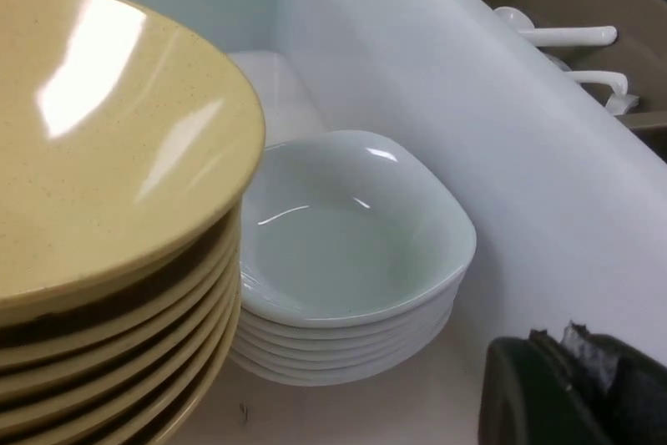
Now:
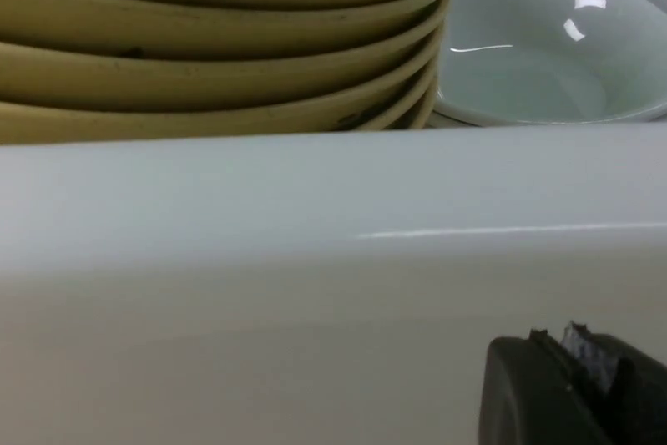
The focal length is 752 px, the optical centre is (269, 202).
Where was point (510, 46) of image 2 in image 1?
[314, 203]
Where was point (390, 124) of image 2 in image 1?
[186, 383]
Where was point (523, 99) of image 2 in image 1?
[325, 263]
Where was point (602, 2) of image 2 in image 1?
[386, 164]
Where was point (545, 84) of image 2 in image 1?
[344, 243]
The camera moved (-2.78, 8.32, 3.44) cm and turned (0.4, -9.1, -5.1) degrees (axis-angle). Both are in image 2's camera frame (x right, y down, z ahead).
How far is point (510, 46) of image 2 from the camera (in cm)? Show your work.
Same point in image 1: (314, 203)
Lens distortion: small
With the camera's turn undone = (314, 203) rotated by (-0.4, 9.1, 5.1) degrees = (435, 218)
Shift in y = 218 − 46 = 172 px
Pixels from centre = 218 − 202 = 16 px
Depth = (focal length × move down − pixels from centre × move ahead) ÷ shift = (752 × 8.32 − 16 × 3.44) ÷ 172 = (6256.64 − 55.04) ÷ 172 = 6201.6 ÷ 172 = 36.1 cm
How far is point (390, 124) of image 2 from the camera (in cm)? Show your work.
Same point in image 1: (186, 383)
Lens distortion: small
With the camera's turn undone = (186, 383) rotated by (-0.4, 9.1, 5.1) degrees = (290, 385)
Shift in y = 385 − 124 = 261 px
Pixels from centre = 385 − 202 = 183 px
Depth = (focal length × move down − pixels from centre × move ahead) ÷ shift = (752 × 8.32 − 183 × 3.44) ÷ 261 = (6256.64 − 629.52) ÷ 261 = 5627.12 ÷ 261 = 21.6 cm
